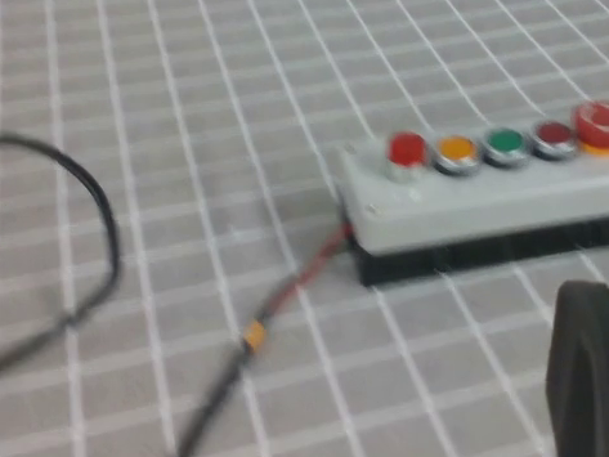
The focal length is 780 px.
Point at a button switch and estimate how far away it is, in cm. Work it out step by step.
Location: (507, 151)
Edge pixels: (484, 148), (528, 148)
Apparent size = 528 - 484 = 44 px
Actual size ≈ 2.7 cm
Depth = focal length × actual size / apparent size = 780 × 2.7 / 44 = 47.9 cm
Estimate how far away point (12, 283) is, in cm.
51.4
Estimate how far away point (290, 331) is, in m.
0.484
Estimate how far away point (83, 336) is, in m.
0.483
